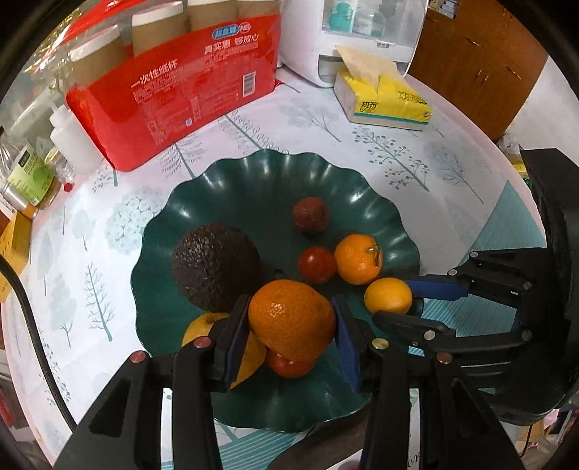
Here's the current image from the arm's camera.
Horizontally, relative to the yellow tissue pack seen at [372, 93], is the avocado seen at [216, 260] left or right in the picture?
left

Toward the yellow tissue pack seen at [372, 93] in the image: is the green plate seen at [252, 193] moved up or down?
up

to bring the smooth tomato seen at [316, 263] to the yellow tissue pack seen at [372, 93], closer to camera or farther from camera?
farther

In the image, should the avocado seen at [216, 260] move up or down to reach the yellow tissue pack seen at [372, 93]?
up

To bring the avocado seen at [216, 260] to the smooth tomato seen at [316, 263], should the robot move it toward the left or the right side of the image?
right

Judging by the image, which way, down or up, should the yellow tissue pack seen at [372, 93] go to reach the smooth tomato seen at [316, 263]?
down

